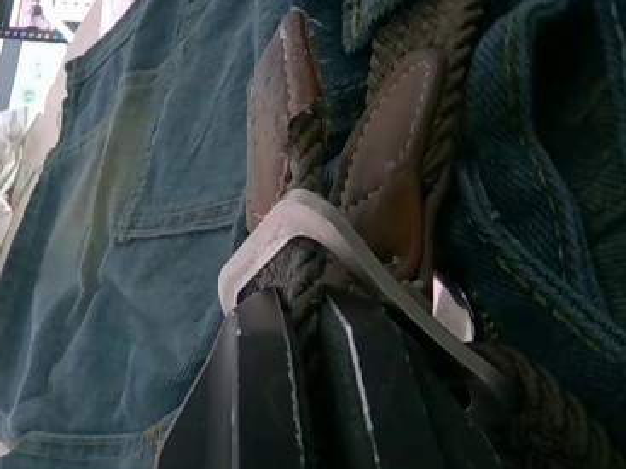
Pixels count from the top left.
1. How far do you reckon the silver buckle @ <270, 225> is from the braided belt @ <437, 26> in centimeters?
4.6
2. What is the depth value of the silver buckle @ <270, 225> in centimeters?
10.6
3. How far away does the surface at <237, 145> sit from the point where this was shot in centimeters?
23.5
